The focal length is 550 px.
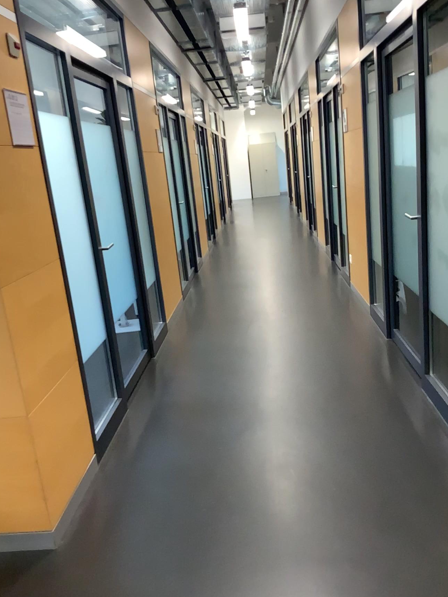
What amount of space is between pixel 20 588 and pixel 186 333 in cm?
281

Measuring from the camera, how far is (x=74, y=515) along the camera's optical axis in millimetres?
2409

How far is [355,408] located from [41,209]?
1.97 m

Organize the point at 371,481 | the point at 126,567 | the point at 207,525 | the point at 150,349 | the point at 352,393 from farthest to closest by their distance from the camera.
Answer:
the point at 150,349
the point at 352,393
the point at 371,481
the point at 207,525
the point at 126,567

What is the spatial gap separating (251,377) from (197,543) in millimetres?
1623

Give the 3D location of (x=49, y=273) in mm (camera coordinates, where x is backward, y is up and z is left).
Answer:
(-2437, 107, 767)

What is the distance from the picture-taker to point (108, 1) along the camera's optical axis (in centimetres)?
401

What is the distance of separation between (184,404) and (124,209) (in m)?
1.54

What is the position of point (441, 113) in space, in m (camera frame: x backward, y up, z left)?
(-2.46, 0.83, -0.98)

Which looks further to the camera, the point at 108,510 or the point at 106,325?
the point at 106,325

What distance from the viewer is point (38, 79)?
2478 millimetres

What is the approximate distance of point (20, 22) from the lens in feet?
7.62

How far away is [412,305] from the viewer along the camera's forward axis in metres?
3.86

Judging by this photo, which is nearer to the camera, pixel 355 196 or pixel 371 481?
pixel 371 481

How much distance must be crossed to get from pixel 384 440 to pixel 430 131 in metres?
1.55

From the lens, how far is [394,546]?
79.6 inches

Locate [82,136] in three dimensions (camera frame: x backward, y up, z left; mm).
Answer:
(-3138, 918, 799)

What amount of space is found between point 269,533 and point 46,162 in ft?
6.13

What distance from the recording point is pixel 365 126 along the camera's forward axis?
4312 millimetres

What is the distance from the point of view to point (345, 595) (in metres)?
1.82

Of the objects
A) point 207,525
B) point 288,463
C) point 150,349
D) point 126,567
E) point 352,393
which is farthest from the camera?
point 150,349

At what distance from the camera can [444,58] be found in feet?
7.66

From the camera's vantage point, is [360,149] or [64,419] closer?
[64,419]
